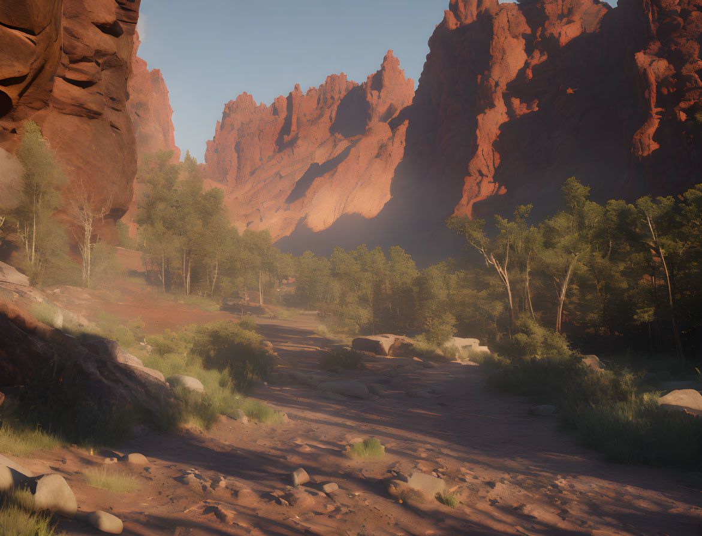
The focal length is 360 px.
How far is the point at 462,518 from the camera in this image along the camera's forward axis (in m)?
4.09

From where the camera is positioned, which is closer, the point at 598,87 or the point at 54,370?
the point at 54,370

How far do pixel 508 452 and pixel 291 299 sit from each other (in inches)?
2421

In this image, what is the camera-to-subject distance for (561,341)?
1797 centimetres

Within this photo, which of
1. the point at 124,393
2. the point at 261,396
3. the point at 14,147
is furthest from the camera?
the point at 14,147

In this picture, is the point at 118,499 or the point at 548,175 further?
the point at 548,175

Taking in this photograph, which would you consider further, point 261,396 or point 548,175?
point 548,175

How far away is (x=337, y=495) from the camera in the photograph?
14.6 ft

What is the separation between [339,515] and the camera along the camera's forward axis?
393 cm

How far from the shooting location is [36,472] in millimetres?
3695

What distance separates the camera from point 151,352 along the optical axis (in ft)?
41.9

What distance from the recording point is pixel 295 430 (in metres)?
7.55

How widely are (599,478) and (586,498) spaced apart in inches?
34.1

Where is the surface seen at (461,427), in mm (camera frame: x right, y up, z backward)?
(2560, -3715, -8344)

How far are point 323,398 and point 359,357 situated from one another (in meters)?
6.44

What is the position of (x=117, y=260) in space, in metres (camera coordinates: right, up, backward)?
(-21.12, 0.65, -32.47)

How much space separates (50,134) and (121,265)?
1398 centimetres

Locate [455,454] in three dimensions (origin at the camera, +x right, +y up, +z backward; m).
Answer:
(1.84, -3.27, -6.31)

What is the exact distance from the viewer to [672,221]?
65.1ft

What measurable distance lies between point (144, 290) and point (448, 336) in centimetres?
2703

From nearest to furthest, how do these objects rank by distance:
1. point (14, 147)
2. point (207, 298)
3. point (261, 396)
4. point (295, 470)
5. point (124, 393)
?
point (295, 470), point (124, 393), point (261, 396), point (14, 147), point (207, 298)

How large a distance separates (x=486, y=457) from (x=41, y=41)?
9.12 meters

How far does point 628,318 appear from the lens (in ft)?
72.2
